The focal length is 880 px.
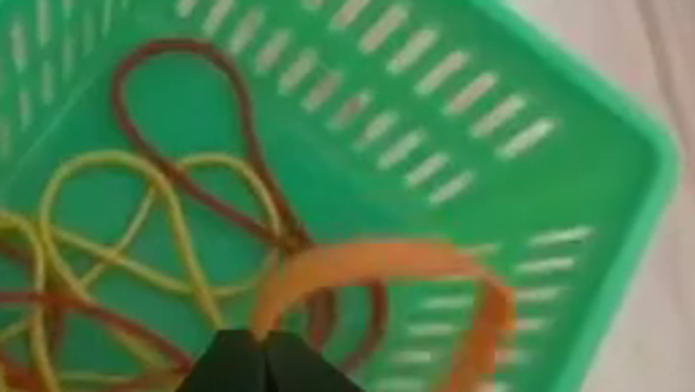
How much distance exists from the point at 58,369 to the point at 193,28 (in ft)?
0.262

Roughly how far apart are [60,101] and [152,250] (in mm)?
37

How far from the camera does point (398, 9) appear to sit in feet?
0.555

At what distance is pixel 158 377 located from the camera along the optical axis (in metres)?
0.168

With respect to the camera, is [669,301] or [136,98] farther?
[669,301]

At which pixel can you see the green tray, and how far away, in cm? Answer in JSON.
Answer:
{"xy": [461, 79], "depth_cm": 17.5}

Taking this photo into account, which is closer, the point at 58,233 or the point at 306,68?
the point at 58,233

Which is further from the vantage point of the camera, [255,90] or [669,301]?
[669,301]

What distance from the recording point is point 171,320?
0.176 meters

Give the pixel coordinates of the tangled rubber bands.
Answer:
(1,347)

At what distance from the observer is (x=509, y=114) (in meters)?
0.177

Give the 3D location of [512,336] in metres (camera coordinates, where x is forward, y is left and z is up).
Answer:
(0.164, -0.029, -0.025)

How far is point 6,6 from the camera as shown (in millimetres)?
127

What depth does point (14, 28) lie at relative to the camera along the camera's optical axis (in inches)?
5.27

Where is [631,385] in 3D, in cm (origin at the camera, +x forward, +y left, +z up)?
(22.4, -6.6, -4.5)

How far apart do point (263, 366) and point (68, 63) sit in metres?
0.098

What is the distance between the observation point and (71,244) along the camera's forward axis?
6.67 inches

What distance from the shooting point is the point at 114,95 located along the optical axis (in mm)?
184

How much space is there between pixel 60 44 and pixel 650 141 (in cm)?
10.7

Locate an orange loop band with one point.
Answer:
(382,266)
